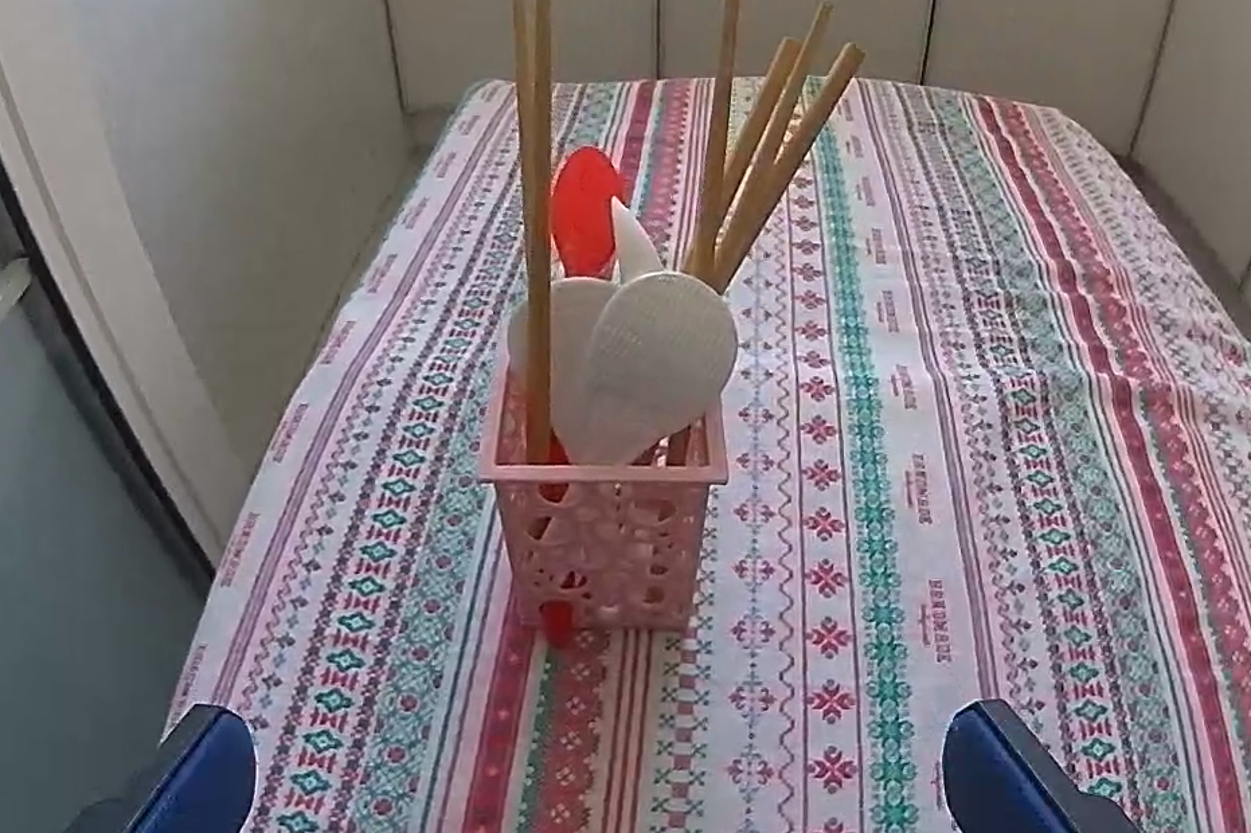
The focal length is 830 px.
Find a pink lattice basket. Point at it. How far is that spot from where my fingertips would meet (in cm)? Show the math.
Where the fingertips would meet: at (601, 686), depth ≈ 13.1 cm
Pink lattice basket: at (609, 543), depth ≈ 28.5 cm
Ahead = object depth - fingertip depth = 28.5 - 13.1 = 15.4 cm
Right of the fingertips ≈ 0.3 cm
Down from the fingertips ≈ -1.0 cm
Straight-line distance = √(ahead² + right² + down²) = √(15.4² + 0.3² + (-1.0)²) = 15.4 cm
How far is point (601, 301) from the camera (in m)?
0.27
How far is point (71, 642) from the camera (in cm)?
38.1
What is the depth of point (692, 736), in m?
0.30
